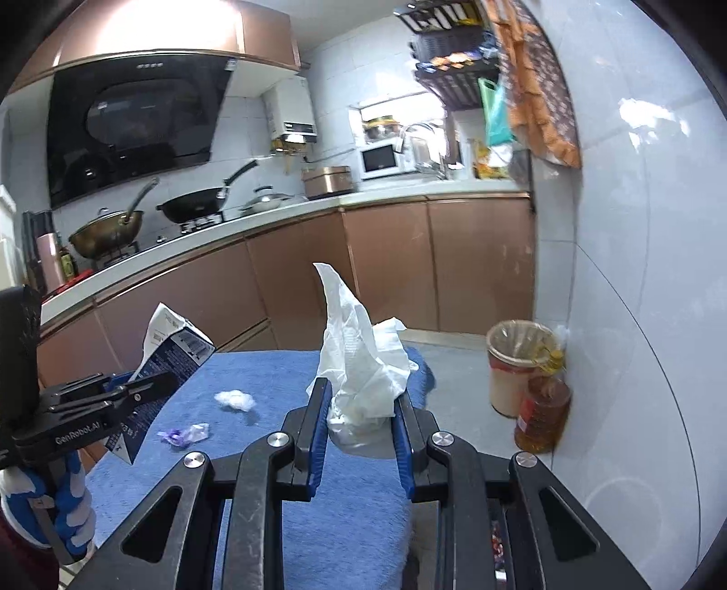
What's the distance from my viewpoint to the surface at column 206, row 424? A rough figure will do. 43 centimeters.
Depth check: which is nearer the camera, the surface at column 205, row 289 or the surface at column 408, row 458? The surface at column 408, row 458.
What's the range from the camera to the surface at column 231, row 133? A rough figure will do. 126 centimeters.
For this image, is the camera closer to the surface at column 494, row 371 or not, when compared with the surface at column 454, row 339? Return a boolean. True
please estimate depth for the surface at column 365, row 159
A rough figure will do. 167 centimeters.
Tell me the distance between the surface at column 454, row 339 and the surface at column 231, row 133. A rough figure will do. 171 centimeters.
